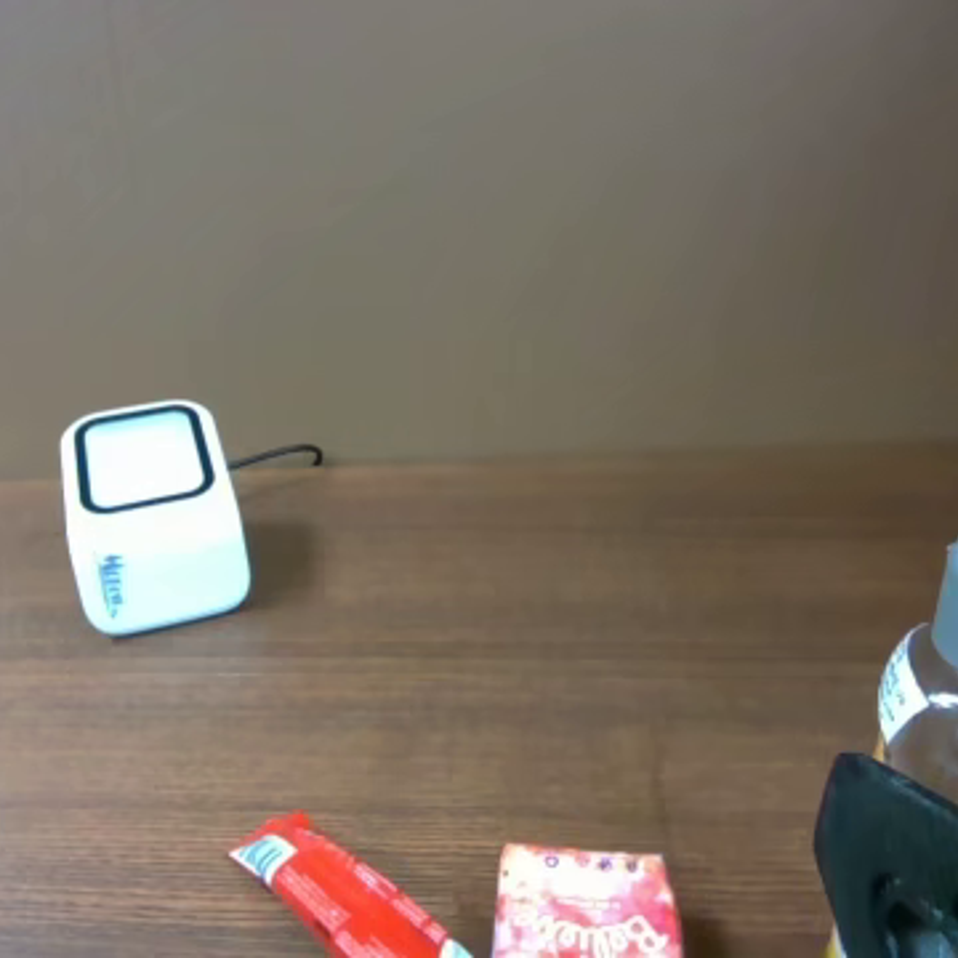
Q: What forward distance along the gripper's pointing direction separates the fingertips from the red packet at [584, 900], in centimetres? No need to be exact. Tell me briefly.
A: 12 cm ahead.
Q: In the wrist camera's image, what's the vertical gap between the red packet at [584, 900] and the gripper's pointing direction, in centimetres? No need to be exact. Answer in a sentence.
A: Moving 16 cm down aligns it.
Q: How far is the red packet at [584, 900] displaced sideways from the gripper fingers, in centimetres? No need to be exact. Tell me briefly.
A: Just about 6 cm to the right.
